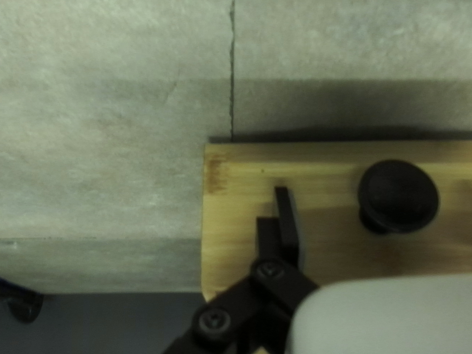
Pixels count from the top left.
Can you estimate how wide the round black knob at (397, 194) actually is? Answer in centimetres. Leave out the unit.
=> 3.2
